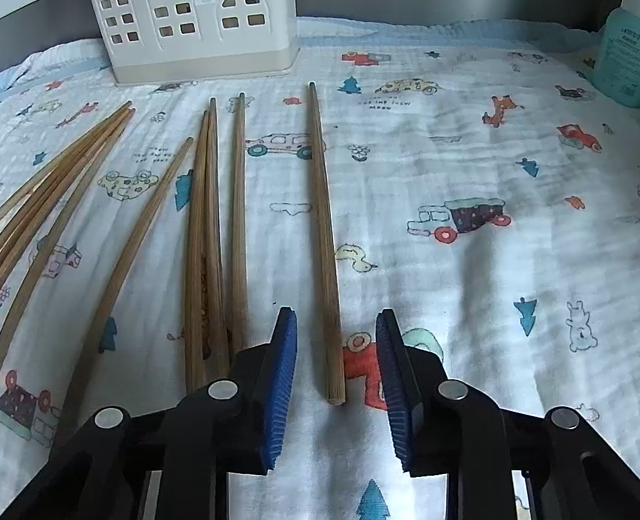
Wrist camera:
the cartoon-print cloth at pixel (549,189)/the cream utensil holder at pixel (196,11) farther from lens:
the cream utensil holder
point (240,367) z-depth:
9.1 centimetres
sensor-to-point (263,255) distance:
18.1 centimetres
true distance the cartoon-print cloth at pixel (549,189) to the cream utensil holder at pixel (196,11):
29.7 centimetres
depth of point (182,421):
6.9 centimetres
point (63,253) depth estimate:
18.6 centimetres
